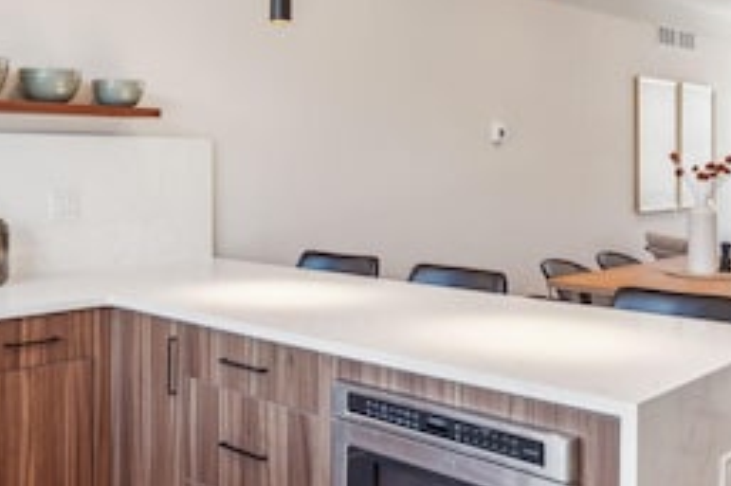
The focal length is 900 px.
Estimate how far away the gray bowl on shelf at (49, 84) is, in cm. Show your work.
Edge pixels: (17, 84), (81, 84)
Physical size ≈ 23.9 cm
Size in pixels = 81 - 17 = 64 px
Depth = focal length * physical size / size in pixels = 900 * 23.9 / 64 = 336.1 cm
